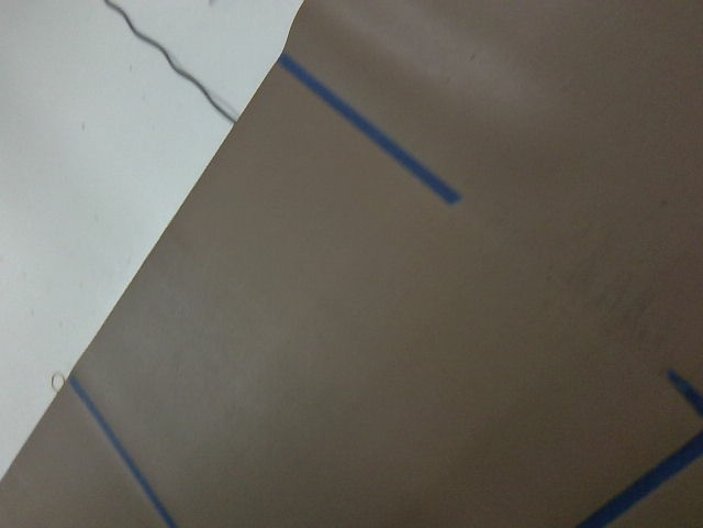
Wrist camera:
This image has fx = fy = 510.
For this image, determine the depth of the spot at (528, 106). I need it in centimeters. 33.5
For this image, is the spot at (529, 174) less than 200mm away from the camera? no
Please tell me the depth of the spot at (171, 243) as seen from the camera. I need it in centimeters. 47.2
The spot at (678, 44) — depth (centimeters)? 29.9
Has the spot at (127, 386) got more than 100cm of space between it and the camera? no
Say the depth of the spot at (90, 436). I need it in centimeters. 51.3
